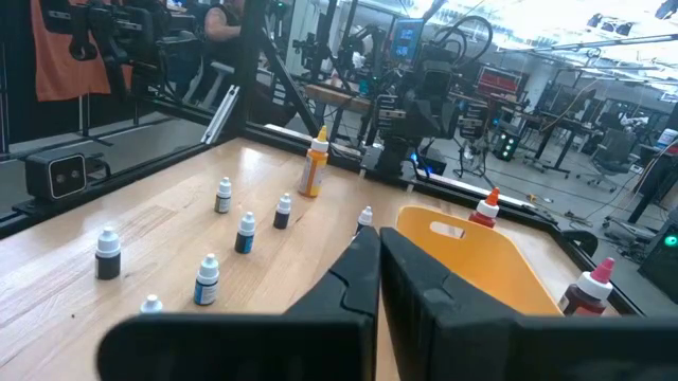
the spot at pixel [82, 189] range from camera:
40.3 centimeters
distance from the spot at pixel [602, 79] to the spot at pixel [659, 79]:
48.8 centimeters
viewer distance to the spot at pixel [553, 264]:
59.5 centimeters
